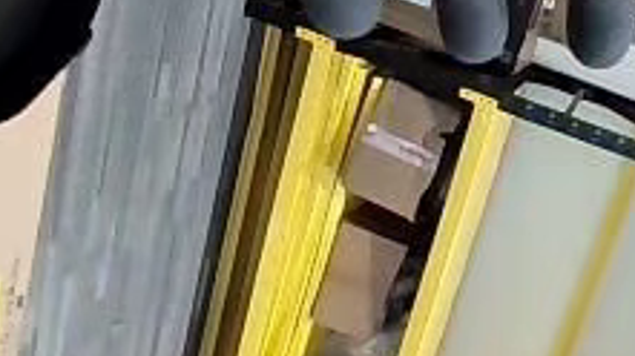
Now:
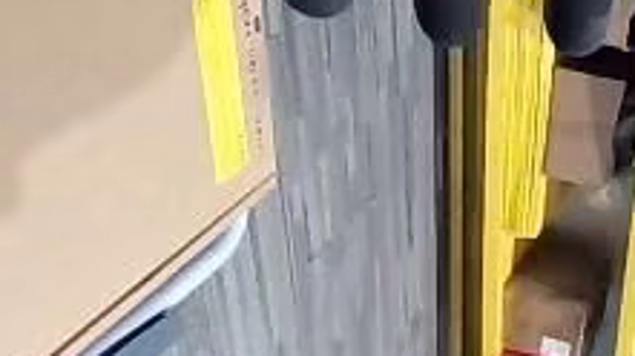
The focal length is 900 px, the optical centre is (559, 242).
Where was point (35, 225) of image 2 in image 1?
out of view
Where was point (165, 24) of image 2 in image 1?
out of view
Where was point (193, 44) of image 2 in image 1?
out of view
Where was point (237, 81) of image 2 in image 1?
out of view
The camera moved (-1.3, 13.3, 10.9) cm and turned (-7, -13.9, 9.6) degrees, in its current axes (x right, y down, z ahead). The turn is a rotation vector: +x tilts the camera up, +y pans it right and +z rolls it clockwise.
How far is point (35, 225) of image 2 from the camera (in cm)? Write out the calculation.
In image 1: out of view, so can't triangulate
Estimated depth ≈ 40.5 cm
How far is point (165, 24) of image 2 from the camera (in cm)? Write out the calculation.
In image 1: out of view, so can't triangulate
Estimated depth ≈ 45.3 cm
